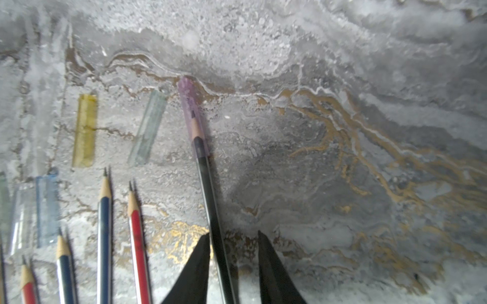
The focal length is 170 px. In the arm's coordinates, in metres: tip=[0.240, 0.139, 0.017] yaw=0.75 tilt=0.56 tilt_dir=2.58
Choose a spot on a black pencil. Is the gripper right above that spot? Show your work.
Black pencil: at (210, 190)
Spot straight below the gripper: (239, 239)
Offset right in the picture ≈ -0.017 m
Offset up in the picture ≈ 0.027 m
Picture right, in the arm's axes = (cos(yaw), sin(yaw)) = (cos(0.75), sin(0.75)) = (0.732, 0.682)
Picture up, in the arm's axes = (-sin(yaw), cos(yaw)) = (-0.682, 0.732)
Move = offset right × picture right + offset up × picture up = -0.017 × (0.732, 0.682) + 0.027 × (-0.682, 0.732) = (-0.031, 0.008) m
New position = tip + move = (0.240, 0.139) + (-0.031, 0.008) = (0.209, 0.147) m
Distance to move = √((-0.031)² + 0.008²) = 0.032 m
Lined up (within 0.02 m)? 0.032 ≥ 0.02, so no
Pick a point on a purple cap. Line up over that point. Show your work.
Purple cap: at (191, 110)
Spot straight below the gripper: (239, 239)
Offset right in the picture ≈ -0.031 m
Offset up in the picture ≈ 0.074 m
Picture right, in the arm's axes = (cos(yaw), sin(yaw)) = (cos(0.75), sin(0.75)) = (0.732, 0.682)
Picture up, in the arm's axes = (-sin(yaw), cos(yaw)) = (-0.682, 0.732)
Move = offset right × picture right + offset up × picture up = -0.031 × (0.732, 0.682) + 0.074 × (-0.682, 0.732) = (-0.073, 0.033) m
New position = tip + move = (0.240, 0.139) + (-0.073, 0.033) = (0.167, 0.172) m
Distance to move = √((-0.073)² + 0.033²) = 0.080 m
Lined up before moving (within 0.02 m)? 0.080 ≥ 0.02, so no
